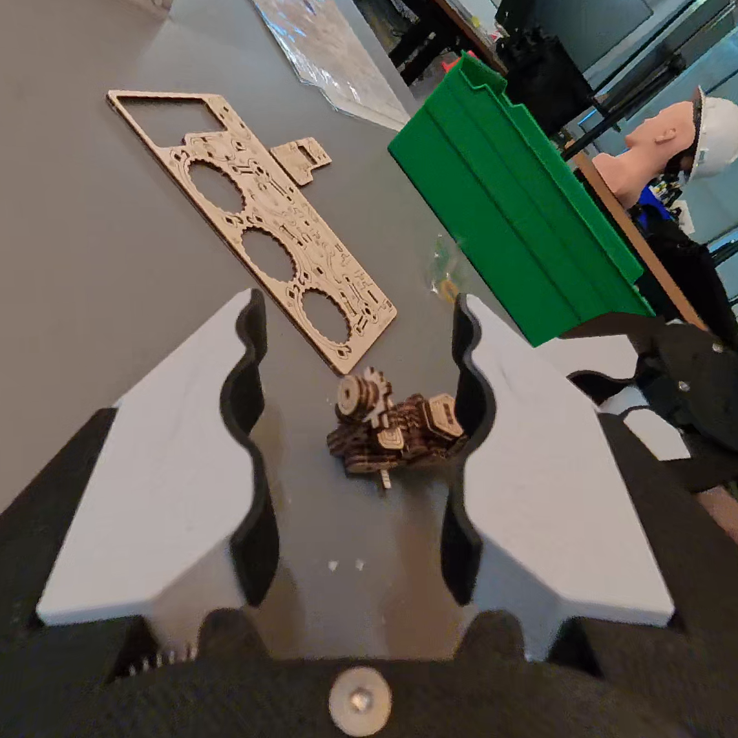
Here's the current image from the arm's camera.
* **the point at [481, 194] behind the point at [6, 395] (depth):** 31.7 cm.
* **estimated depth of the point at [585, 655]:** 6.2 cm.
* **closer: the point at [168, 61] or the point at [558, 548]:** The point at [558, 548].
